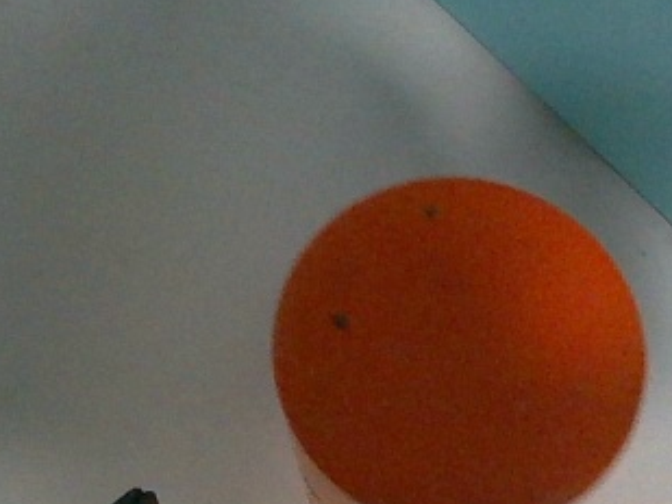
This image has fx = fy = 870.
distance from camera to the orange cylinder near x=459, y=353 (centimeters) = 10.2
range to the surface at x=194, y=185 (centimeters) = 20.5
nearer to lens (the surface at x=27, y=470 / the surface at x=129, y=92) = surface at x=27, y=470
direct distance the surface at x=144, y=355–the orange cylinder near x=459, y=353 (centimeters) = 10.2
distance the surface at x=129, y=92 to the surface at x=90, y=411 (centimeters) = 7.9
depth reading for the surface at x=144, y=355 (centimeters) = 18.7
